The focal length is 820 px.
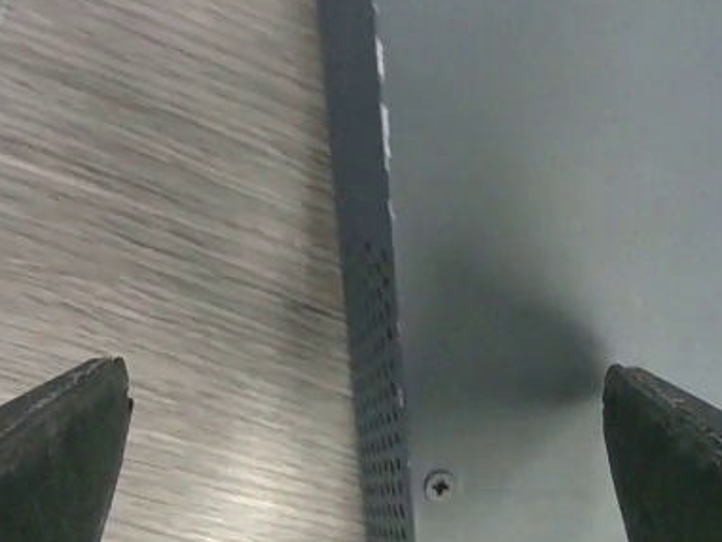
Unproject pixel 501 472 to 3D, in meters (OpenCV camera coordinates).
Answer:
(0.027, 0.038, 0.155)

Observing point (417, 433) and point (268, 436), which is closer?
point (417, 433)

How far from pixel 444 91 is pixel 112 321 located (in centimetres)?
8.5

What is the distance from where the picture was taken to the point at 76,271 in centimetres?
17.0

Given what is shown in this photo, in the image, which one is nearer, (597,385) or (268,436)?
(597,385)

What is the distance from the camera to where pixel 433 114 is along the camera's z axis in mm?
139

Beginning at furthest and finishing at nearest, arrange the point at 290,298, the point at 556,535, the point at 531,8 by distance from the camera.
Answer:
the point at 290,298, the point at 556,535, the point at 531,8

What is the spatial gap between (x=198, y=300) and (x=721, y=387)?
0.362ft

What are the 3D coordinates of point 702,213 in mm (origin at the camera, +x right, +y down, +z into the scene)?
(66, -11, 156)

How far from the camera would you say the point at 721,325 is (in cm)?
16.2

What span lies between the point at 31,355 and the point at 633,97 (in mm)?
130

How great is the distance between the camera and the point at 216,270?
0.581 feet

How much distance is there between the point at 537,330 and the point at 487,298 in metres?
0.01

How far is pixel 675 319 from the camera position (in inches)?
6.25

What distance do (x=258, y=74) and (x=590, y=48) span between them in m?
0.07

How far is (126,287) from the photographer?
0.567 feet

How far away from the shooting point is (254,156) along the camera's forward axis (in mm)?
175

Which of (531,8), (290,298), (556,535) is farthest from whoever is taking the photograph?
(290,298)

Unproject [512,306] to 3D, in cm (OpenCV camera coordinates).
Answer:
(2.8, 0.6, 14.9)

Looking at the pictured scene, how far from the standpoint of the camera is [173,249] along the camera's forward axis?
6.85 inches

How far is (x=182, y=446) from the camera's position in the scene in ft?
0.60

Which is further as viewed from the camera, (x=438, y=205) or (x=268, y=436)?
(x=268, y=436)

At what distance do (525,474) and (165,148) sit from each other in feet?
0.32
